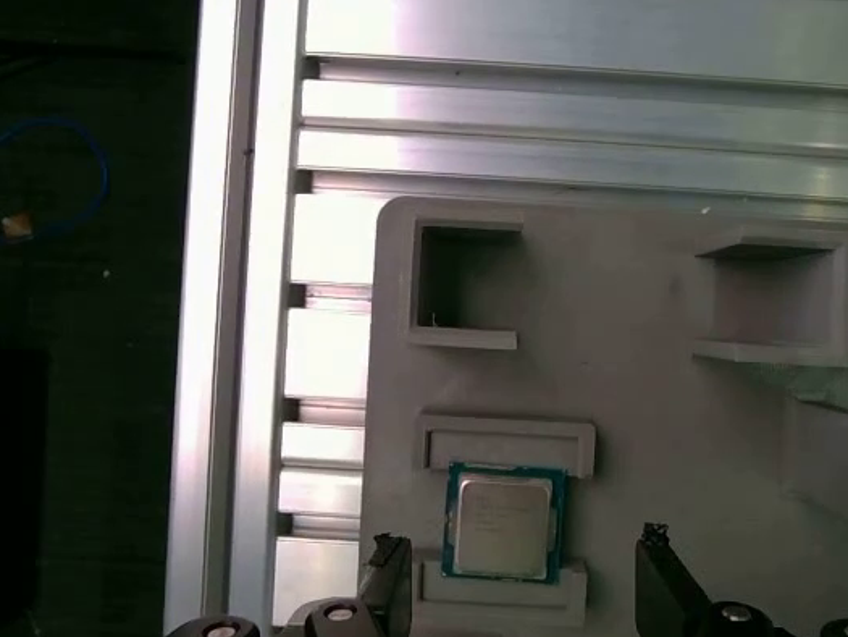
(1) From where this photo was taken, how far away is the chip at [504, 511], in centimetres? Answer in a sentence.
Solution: The chip at [504, 511] is at a depth of 20.1 centimetres.
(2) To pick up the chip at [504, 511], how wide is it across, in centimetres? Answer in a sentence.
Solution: The breadth of the chip at [504, 511] is about 3.6 centimetres.
